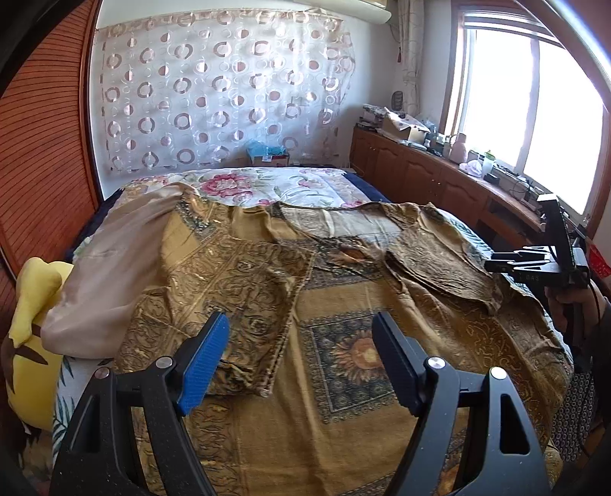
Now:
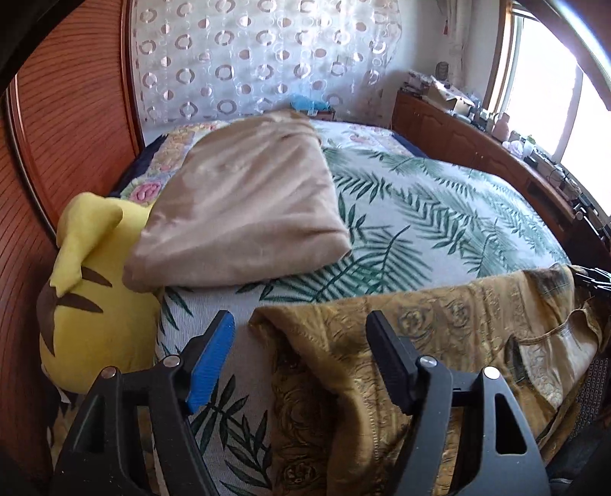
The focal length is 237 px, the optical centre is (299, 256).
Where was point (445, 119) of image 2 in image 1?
[400, 150]
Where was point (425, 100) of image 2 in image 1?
[380, 133]
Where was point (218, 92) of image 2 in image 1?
[177, 142]
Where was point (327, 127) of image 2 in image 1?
[276, 174]
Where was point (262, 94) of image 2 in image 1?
[219, 142]
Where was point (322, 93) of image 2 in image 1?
[277, 137]
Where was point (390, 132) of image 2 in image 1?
[343, 172]
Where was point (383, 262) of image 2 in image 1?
hidden
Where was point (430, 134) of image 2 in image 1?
[386, 168]
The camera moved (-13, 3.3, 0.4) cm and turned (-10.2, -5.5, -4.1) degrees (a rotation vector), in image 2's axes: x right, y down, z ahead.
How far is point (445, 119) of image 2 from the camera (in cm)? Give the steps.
In image 1: (400, 150)
Lens distortion: too large to triangulate
Estimated depth ≈ 131.7 cm
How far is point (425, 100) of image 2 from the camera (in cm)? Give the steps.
In image 1: (380, 133)
Lens distortion: too large to triangulate
Estimated depth ≈ 145.9 cm
